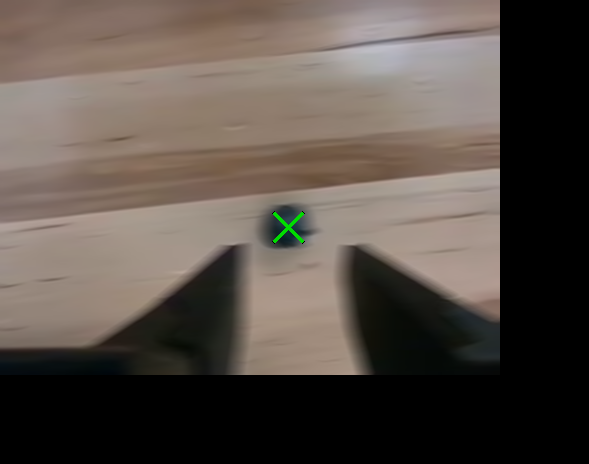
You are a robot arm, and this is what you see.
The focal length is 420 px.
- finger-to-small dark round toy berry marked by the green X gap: 1.1 inches
